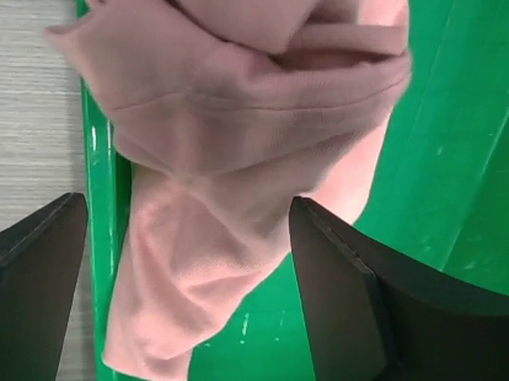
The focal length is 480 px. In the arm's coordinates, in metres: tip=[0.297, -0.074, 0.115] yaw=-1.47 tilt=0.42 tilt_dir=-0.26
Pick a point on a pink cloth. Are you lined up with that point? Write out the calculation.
Pink cloth: pixel (239, 46)
Spot straight below the gripper: (157, 87)
Offset right in the picture ≈ 0.009 m
Offset up in the picture ≈ 0.056 m
Picture right, in the arm's axes = (cos(yaw), sin(yaw)) = (cos(-1.47), sin(-1.47)) = (0.101, -0.995)
Picture up, in the arm's axes = (-sin(yaw), cos(yaw)) = (0.995, 0.101)
Move = offset right · picture right + offset up · picture up = 0.009 · (0.101, -0.995) + 0.056 · (0.995, 0.101) = (0.057, -0.003) m
New position = tip + move = (0.297, -0.074) + (0.057, -0.003) = (0.354, -0.077) m
Length of the move = √(0.057² + (-0.003)²) = 0.057 m
Lined up (within 0.02 m)? 0.057 ≥ 0.02, so no
